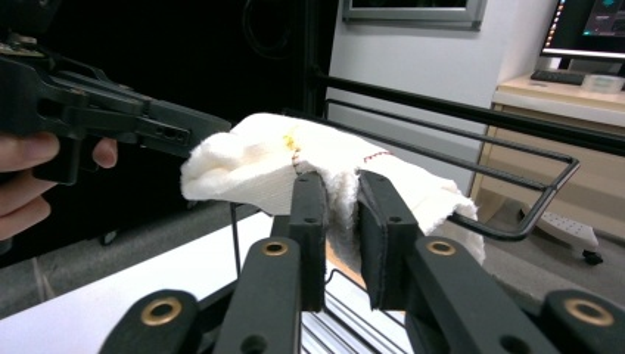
I'd like to know the distance between the surface at (x=414, y=115) and the surface at (x=423, y=46). I need it in feet. No need to be exact. Digits only.

1

Tell me the distance from the camera to the surface at (x=432, y=99). I need it in feet. No need to be exact. Digits only.

3

Is the surface at (x=329, y=47) more distant from the camera than 7 ft?

no

I need to know which of the surface at (x=515, y=80) and the surface at (x=414, y=115) is farther from the camera.

surface at (x=414, y=115)

